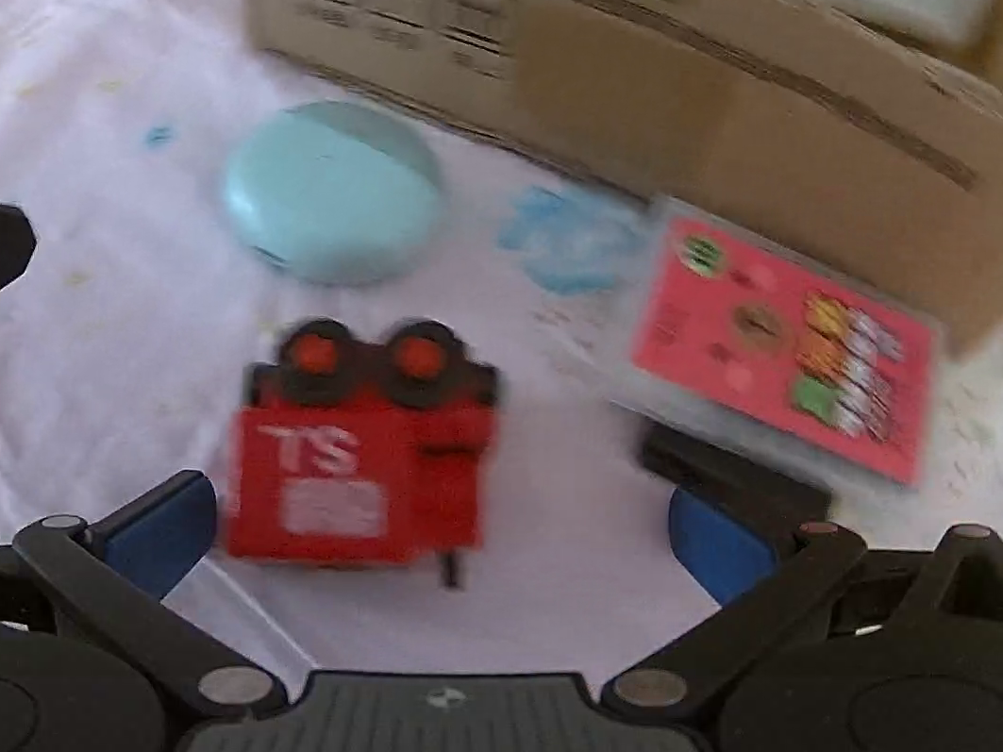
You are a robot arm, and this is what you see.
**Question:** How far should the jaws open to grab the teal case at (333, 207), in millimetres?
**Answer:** About 58 millimetres across.

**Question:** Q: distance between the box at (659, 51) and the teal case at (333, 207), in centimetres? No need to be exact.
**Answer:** Estimated: 8 centimetres.

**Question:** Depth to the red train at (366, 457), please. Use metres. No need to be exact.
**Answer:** Roughly 0.13 metres.

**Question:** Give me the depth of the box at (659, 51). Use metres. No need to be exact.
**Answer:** Its depth is about 0.15 metres.

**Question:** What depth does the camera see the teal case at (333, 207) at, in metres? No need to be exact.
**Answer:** About 0.16 metres.

